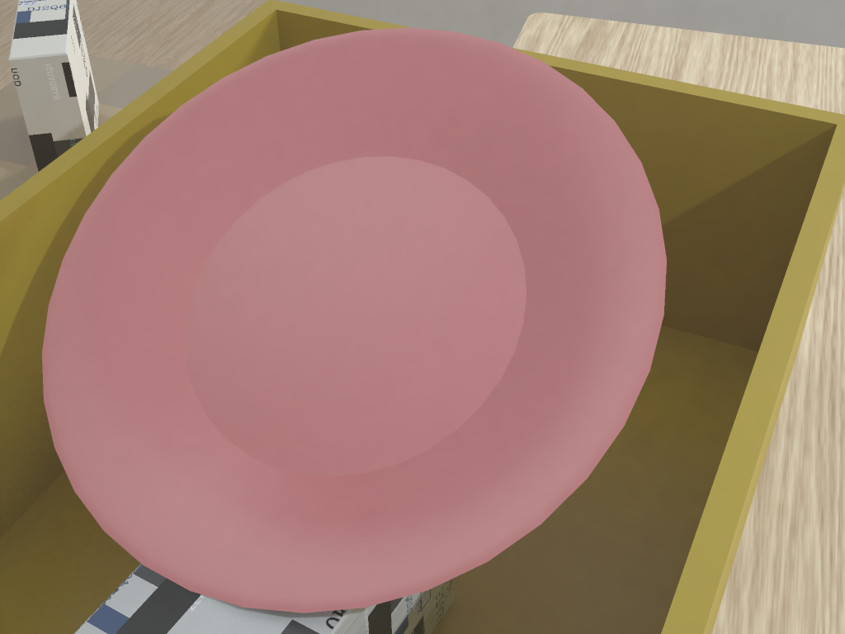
estimated depth of the box seen at (x=53, y=77)	22 inches.
distance from camera to the plate seen at (x=354, y=319)	14 inches.
depth reading for the spot at pixel (x=7, y=183)	24 inches.
